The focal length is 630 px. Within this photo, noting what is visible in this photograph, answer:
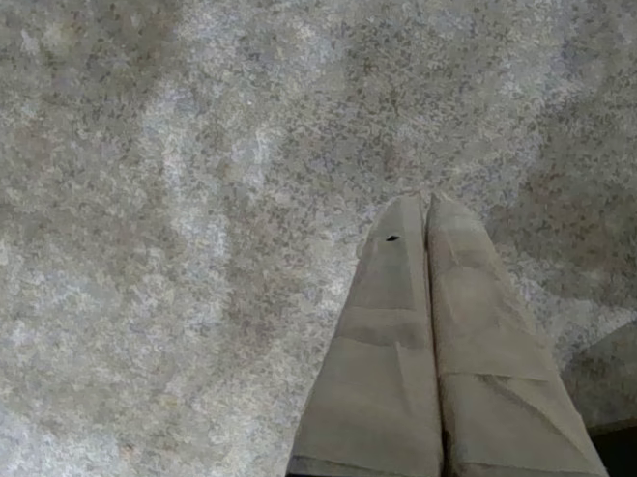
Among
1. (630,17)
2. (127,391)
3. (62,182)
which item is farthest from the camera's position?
(127,391)

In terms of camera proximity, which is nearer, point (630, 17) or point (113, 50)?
point (630, 17)

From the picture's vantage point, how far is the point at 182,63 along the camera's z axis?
0.431 metres

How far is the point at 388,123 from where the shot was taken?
16.91 inches

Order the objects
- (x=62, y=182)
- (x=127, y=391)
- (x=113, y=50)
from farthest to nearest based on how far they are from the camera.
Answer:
(x=127, y=391) > (x=62, y=182) > (x=113, y=50)

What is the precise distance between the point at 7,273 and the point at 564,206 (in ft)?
1.390

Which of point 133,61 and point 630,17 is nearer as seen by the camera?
point 630,17

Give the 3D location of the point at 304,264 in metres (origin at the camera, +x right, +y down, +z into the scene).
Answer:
(-0.010, 0.020, 0.473)

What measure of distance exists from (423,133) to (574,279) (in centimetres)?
15.9

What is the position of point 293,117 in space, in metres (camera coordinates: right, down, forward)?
(-0.017, -0.083, 0.436)

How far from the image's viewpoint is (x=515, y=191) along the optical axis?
17.19 inches

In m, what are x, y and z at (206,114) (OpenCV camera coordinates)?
(-0.077, -0.086, 0.441)

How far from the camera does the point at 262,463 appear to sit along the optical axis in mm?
539

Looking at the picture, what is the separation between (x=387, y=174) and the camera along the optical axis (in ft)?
1.449

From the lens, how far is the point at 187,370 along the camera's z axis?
51.5cm

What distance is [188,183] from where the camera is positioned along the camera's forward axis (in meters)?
0.460

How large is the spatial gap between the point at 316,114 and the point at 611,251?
236mm

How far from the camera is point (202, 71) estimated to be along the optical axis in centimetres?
43.1

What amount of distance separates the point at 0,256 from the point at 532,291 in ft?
1.333

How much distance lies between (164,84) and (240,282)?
0.502 feet

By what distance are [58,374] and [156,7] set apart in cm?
30.4

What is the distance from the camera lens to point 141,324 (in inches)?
19.85
